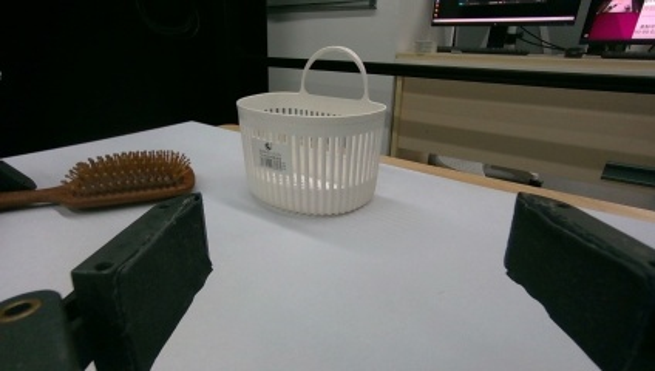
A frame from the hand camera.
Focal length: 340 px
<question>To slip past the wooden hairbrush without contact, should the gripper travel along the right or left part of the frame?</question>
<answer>right</answer>
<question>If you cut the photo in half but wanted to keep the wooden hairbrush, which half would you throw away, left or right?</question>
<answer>right</answer>
